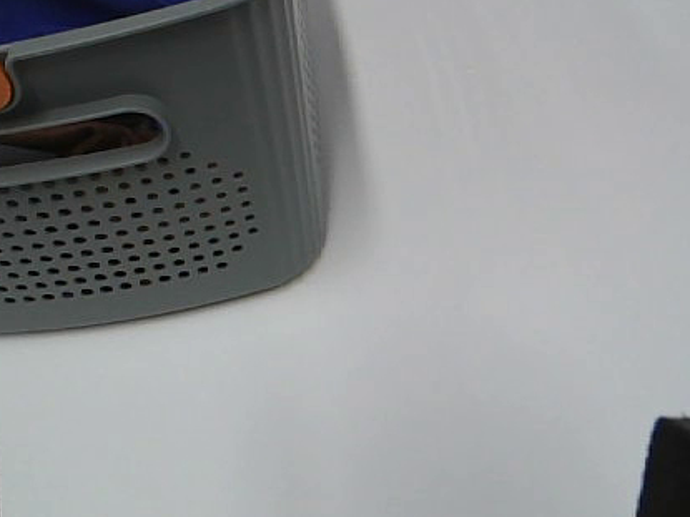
(1) Please compute the straight-line distance between the surface at (145, 494) and the grey perforated basket at (123, 235). [centimetres]
Solution: Approximately 12.4cm.
(2) In terms of depth, which comes first from the camera: the surface at (601, 416) or the surface at (609, 177)?
Solution: Closer: the surface at (601, 416)
(3) Camera distance of the grey perforated basket at (123, 235)? [centimetres]
Solution: Its depth is about 39.4cm.
(4) Give the depth of the surface at (147, 356) relative to the camera. [centimetres]
Solution: 44.0cm, roughly.
(5) Quick one: the surface at (679, 15) nearer the lens than the surface at (311, 320)? Answer yes or no.
Solution: no
(6) depth from camera for the surface at (145, 494)
[centimetres]
Solution: About 38.8cm.
(7) Find out if the surface at (341, 132) is farther than 20cm from the camera
Answer yes or no.
Solution: yes
